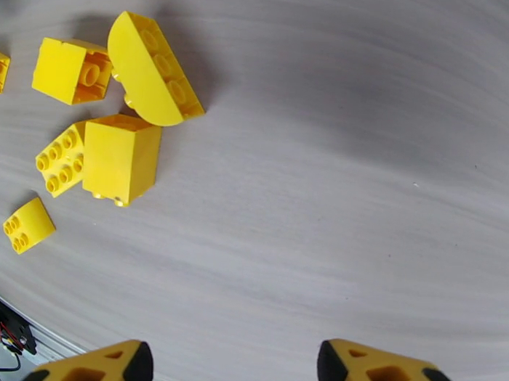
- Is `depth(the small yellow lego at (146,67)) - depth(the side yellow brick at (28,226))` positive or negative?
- Negative
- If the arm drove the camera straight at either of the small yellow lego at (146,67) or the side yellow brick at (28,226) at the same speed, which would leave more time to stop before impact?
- The side yellow brick
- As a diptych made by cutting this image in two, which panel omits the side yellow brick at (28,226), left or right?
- Right
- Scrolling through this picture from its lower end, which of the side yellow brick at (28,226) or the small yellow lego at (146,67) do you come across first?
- The side yellow brick
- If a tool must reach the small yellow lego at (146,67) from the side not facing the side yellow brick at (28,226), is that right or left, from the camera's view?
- Right
